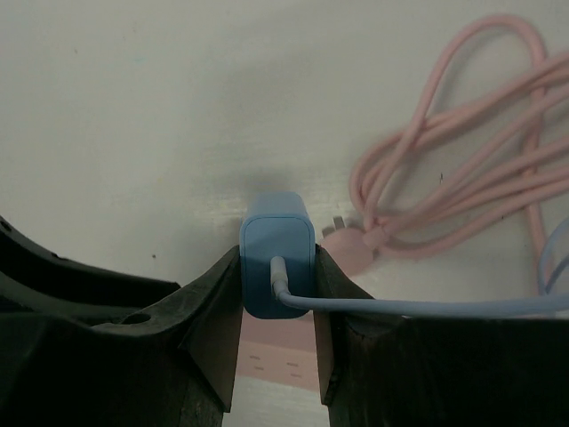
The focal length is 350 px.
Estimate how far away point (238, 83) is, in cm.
29.1
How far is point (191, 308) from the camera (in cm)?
8.0
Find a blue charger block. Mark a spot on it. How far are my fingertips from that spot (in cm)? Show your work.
Where the fingertips would meet: pixel (279, 255), depth ≈ 14.9 cm
Blue charger block: pixel (277, 229), depth ≈ 12.4 cm
Ahead = object depth - fingertip depth = 12.4 - 14.9 = -2.5 cm
Right of the fingertips ≈ 0.0 cm
Down from the fingertips ≈ -1.2 cm
Distance = √(ahead² + right² + down²) = √((-2.5)² + 0.0² + (-1.2)²) = 2.8 cm
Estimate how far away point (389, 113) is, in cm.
24.5
